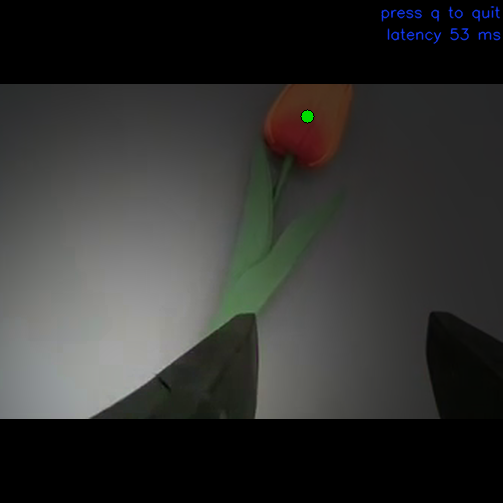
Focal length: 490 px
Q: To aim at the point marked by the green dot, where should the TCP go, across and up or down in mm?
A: left by 7 mm; up by 37 mm
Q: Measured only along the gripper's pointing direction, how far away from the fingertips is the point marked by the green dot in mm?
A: 124 mm
